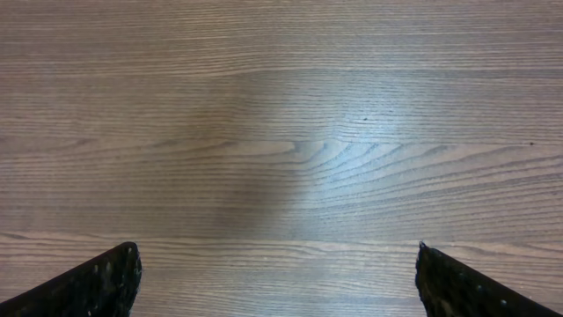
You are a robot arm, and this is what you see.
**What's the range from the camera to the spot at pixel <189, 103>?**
355 mm

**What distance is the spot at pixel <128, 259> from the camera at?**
88 mm

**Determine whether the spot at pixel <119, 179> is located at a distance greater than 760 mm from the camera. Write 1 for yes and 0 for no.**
0

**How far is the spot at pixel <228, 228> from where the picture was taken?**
359 mm

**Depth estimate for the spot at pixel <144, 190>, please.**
360 mm

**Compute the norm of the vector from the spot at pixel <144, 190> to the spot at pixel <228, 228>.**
116 mm

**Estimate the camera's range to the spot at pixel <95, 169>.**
360 mm

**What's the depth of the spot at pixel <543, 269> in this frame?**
352 mm

